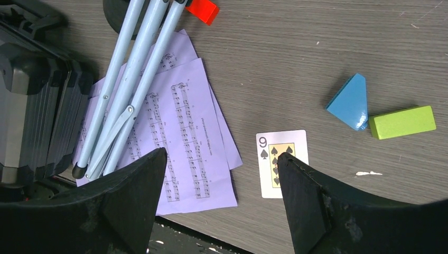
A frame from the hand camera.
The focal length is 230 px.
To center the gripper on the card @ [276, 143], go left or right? right
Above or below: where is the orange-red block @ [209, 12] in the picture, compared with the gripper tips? above
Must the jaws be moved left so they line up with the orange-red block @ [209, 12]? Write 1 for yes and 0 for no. 1
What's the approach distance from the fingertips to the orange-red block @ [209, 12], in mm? ~219 millimeters
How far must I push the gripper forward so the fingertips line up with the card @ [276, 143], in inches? ~3.6 inches
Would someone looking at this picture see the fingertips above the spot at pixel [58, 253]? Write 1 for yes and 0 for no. 1
